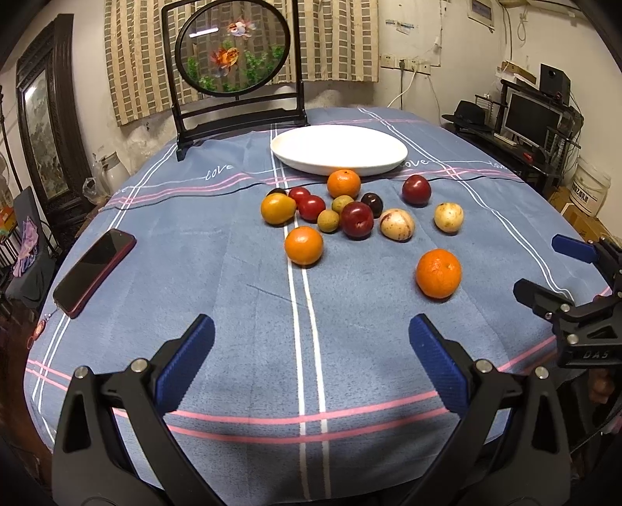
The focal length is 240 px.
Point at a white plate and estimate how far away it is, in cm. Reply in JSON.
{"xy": [338, 150], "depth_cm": 44.5}
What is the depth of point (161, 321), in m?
0.186
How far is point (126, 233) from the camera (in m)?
0.281
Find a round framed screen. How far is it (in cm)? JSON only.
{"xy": [233, 47], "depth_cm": 42.0}
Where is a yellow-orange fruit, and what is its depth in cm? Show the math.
Location: (277, 209)
Edges: (261, 201), (292, 217)
Span in the image = sqrt((292 - 261)^2 + (217 - 201)^2) = 35 px
Real span: about 4.1 cm
Distance = focal length * real span / span in the image = 240 * 4.1 / 35 = 28.1 cm
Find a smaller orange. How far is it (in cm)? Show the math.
Location: (303, 245)
Edges: (304, 225), (304, 267)
Span in the image = 267 - 225 = 42 px
Real span: about 3.9 cm
Distance = focal length * real span / span in the image = 240 * 3.9 / 42 = 22.3 cm
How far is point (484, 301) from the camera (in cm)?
18.2
